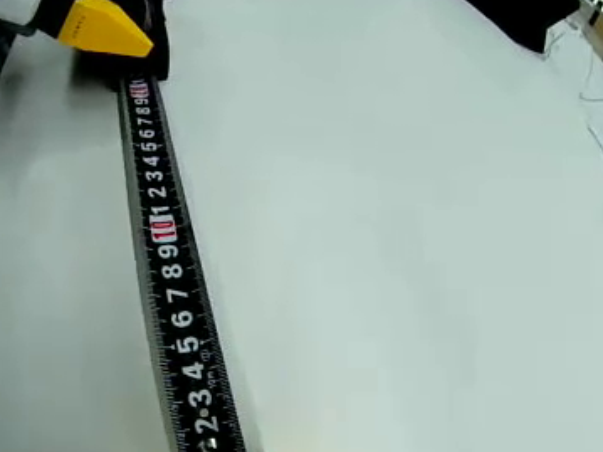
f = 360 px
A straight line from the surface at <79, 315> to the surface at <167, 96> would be 136mm long.
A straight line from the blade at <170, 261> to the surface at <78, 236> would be 58mm long.
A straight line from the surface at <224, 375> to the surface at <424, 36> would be 326mm long.
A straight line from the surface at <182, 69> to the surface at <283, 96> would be 68mm long.
